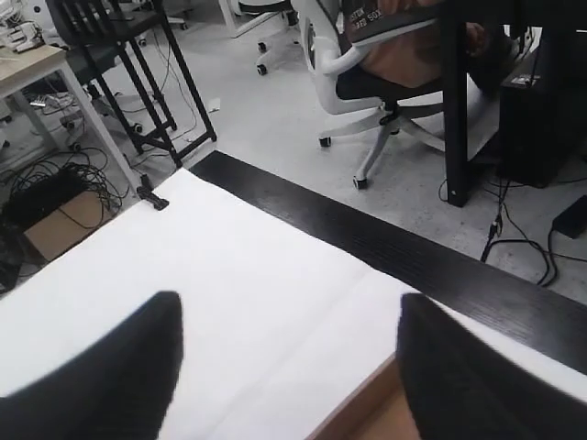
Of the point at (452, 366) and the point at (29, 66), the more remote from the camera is the point at (29, 66).
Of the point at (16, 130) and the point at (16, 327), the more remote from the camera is the point at (16, 130).
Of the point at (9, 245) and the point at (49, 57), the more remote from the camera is the point at (9, 245).
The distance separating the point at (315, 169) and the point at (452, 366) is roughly 1.96 m.
